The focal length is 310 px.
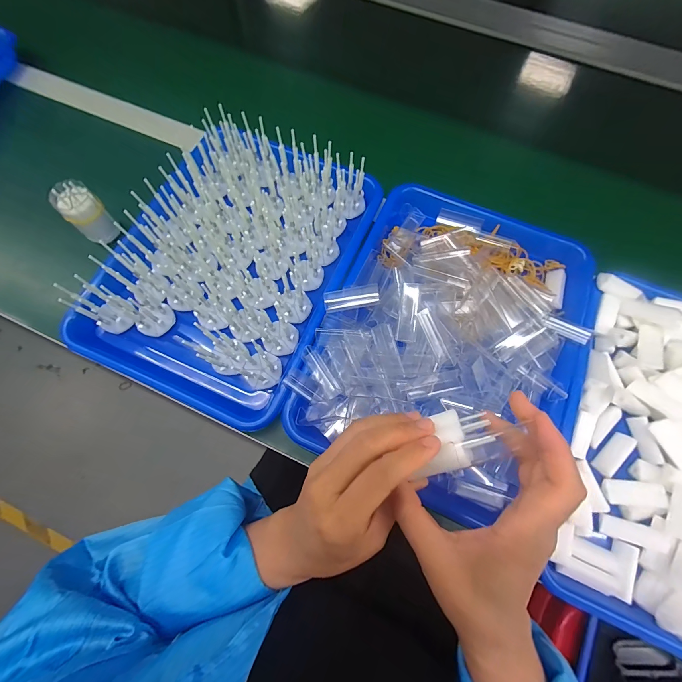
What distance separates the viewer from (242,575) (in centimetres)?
23.1

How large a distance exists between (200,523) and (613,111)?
160.9cm

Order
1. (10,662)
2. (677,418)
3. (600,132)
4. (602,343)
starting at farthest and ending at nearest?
(600,132)
(602,343)
(677,418)
(10,662)

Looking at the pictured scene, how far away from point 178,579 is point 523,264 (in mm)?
449

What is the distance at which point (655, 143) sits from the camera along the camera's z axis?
102.1 centimetres

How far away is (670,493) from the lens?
0.28m

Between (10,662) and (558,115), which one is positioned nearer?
(10,662)

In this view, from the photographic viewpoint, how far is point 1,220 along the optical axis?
41.2 cm

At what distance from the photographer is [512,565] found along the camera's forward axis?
171 mm

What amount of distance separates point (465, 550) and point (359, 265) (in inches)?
10.64

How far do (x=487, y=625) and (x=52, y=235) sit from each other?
2.053 ft

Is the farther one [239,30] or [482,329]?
[239,30]

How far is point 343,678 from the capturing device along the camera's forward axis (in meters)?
0.23

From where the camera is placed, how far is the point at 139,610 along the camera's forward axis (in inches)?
9.37

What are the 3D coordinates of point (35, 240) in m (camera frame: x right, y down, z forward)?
(-0.415, -0.137, 0.428)

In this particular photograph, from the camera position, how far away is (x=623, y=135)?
1.07 m

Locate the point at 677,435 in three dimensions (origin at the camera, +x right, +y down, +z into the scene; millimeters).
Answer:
(317, 89, 296)

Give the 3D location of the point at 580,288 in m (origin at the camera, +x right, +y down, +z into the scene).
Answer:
(0.270, -0.059, 0.354)

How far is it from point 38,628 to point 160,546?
0.248ft

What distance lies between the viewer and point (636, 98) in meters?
1.01

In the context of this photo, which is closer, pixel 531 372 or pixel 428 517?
pixel 428 517

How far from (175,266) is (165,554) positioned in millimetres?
285

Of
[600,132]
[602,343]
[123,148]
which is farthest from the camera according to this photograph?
[600,132]
